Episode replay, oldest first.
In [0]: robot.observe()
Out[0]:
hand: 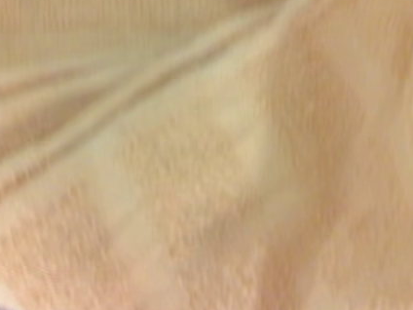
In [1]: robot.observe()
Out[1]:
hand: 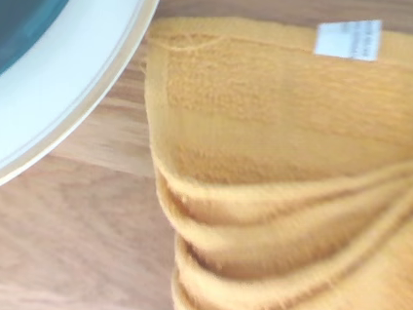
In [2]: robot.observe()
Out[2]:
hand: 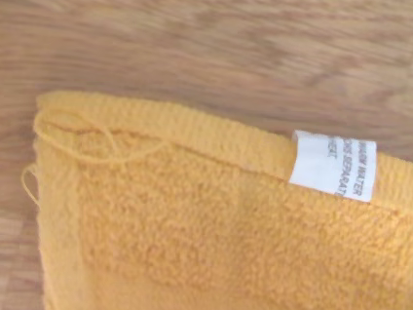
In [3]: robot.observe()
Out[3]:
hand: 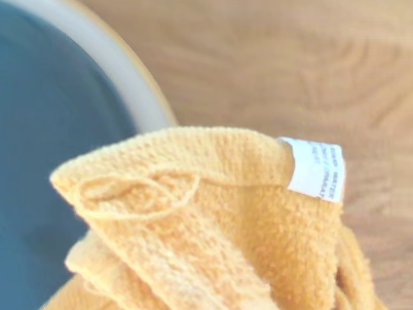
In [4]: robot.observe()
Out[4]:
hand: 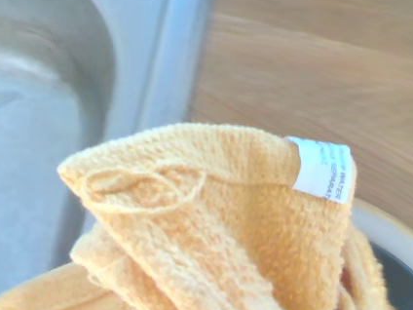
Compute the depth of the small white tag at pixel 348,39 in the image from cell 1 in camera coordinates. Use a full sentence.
The estimated depth of the small white tag at pixel 348,39 in the image from cell 1 from the camera is 23.9 cm.
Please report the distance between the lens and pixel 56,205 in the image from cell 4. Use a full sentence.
The distance between the lens and pixel 56,205 in the image from cell 4 is 34.9 cm.
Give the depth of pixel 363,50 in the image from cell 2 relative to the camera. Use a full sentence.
The camera depth at pixel 363,50 in the image from cell 2 is 17.3 cm.
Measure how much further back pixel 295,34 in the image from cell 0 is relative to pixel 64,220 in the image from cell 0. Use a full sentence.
Subtracting the depth of pixel 64,220 in the image from cell 0 from that of pixel 295,34 in the image from cell 0 gives 2.8 cm.
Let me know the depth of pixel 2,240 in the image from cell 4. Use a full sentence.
The estimated depth of pixel 2,240 in the image from cell 4 from the camera is 34.4 cm.
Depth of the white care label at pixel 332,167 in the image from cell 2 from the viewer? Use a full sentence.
The estimated depth of the white care label at pixel 332,167 in the image from cell 2 from the camera is 15.5 cm.
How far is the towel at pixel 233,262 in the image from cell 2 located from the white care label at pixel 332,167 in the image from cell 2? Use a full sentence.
Measured point to point, the towel at pixel 233,262 in the image from cell 2 and the white care label at pixel 332,167 in the image from cell 2 are 3.6 cm apart.
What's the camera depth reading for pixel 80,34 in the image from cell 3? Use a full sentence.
Pixel 80,34 in the image from cell 3 has a depth from the camera of 28.9 cm.
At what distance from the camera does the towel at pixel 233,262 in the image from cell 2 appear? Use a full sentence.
The towel at pixel 233,262 in the image from cell 2 has a depth from the camera of 15.2 cm.
